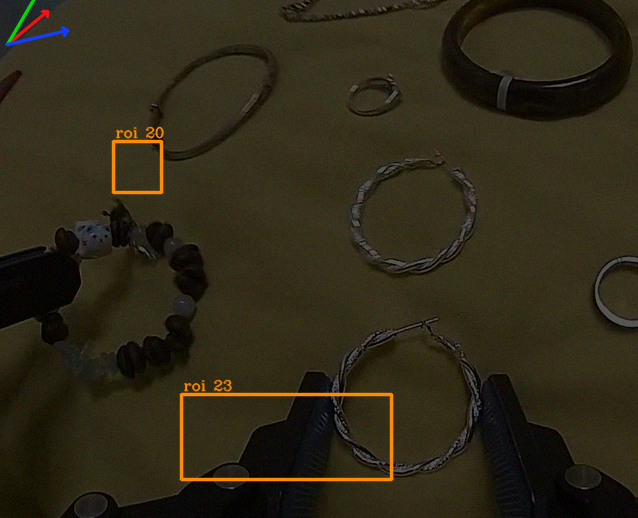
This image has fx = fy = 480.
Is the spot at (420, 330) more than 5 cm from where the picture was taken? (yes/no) yes
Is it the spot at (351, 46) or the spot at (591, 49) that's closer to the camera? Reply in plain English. For the spot at (351, 46) versus the spot at (591, 49), closer to the camera is the spot at (591, 49).
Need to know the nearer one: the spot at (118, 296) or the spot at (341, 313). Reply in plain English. Of the spot at (118, 296) and the spot at (341, 313), nearest the camera position is the spot at (341, 313).
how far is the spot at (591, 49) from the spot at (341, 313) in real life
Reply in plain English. A straight line from the spot at (341, 313) to the spot at (591, 49) would be 13.3 cm long.
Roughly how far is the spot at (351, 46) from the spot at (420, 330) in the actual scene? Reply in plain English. The 3D distance between the spot at (351, 46) and the spot at (420, 330) comes to 12.9 cm.
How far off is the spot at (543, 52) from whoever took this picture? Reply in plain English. From where the picture was taken, the spot at (543, 52) is about 15.1 cm away.
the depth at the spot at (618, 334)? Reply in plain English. From the viewpoint of this photo, the spot at (618, 334) is 10.0 cm away.
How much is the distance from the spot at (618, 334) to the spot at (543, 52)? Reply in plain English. The spot at (618, 334) and the spot at (543, 52) are 11.0 cm apart.
